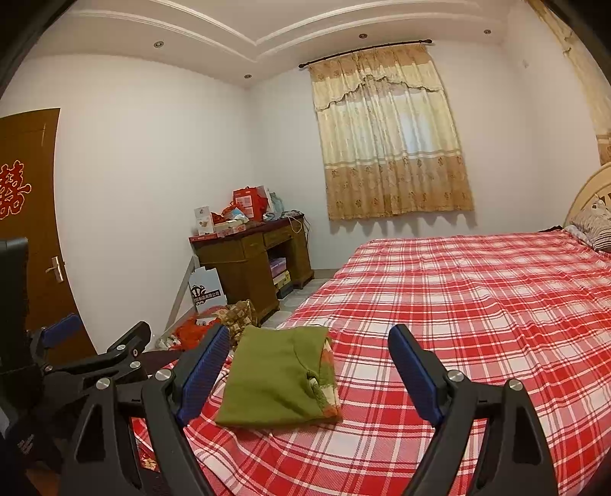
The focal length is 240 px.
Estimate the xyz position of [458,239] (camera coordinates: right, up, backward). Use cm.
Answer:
(93.3, 13.6, -124.0)

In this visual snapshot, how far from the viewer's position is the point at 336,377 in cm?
41.3

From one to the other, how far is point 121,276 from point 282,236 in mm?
1470

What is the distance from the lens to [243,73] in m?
2.078

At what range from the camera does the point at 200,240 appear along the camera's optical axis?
1.839 metres

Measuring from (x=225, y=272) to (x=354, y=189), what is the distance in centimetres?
147.0

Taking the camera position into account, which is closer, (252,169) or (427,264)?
(427,264)

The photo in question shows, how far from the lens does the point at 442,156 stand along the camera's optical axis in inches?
71.60

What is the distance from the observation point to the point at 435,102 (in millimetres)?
1651

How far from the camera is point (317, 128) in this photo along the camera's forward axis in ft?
7.519

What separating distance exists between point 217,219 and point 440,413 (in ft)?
7.359

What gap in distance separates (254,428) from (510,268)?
3.357ft

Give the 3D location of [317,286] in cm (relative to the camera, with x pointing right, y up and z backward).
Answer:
(10.1, -26.2, -251.1)

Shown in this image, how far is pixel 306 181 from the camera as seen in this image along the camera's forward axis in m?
2.527

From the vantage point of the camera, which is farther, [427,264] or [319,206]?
[319,206]

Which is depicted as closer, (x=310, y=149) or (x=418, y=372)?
(x=418, y=372)

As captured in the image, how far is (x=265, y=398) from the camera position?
340 millimetres
